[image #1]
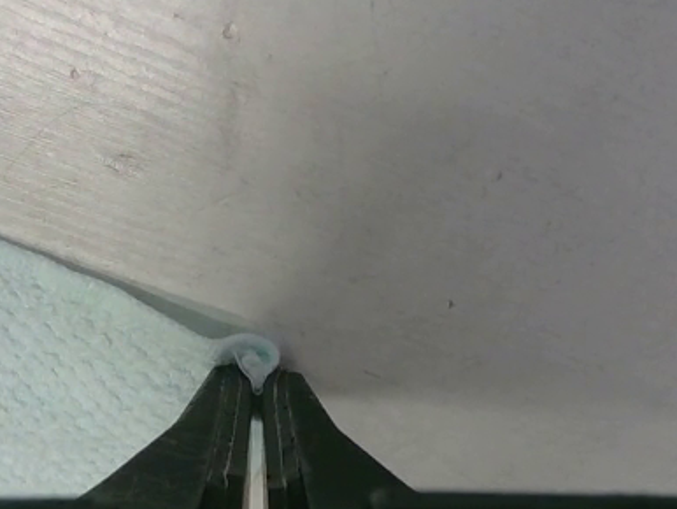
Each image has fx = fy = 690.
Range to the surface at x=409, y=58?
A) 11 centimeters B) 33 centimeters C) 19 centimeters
A)
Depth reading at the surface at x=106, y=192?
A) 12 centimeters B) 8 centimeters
A)
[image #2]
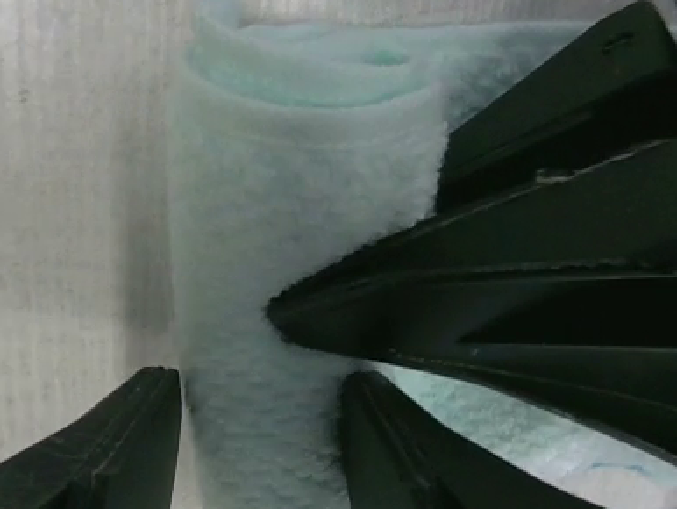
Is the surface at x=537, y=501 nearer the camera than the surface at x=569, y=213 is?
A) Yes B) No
A)
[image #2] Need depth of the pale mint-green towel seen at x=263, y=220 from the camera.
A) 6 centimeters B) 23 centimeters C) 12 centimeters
C)
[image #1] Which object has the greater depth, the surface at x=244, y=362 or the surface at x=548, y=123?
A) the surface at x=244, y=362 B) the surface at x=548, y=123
A)
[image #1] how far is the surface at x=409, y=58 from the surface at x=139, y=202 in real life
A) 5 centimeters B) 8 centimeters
A)
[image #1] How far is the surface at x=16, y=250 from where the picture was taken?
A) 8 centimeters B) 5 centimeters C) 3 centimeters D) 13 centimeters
D)
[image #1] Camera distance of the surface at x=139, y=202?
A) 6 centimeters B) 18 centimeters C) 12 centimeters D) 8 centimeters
C)
